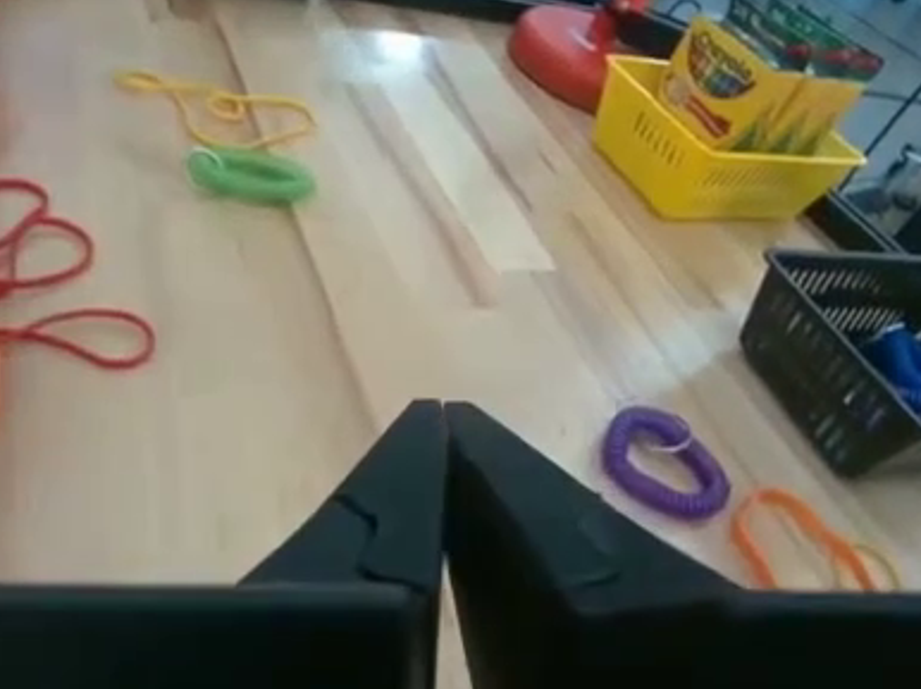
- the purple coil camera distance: 322 mm.
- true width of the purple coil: 53 mm.
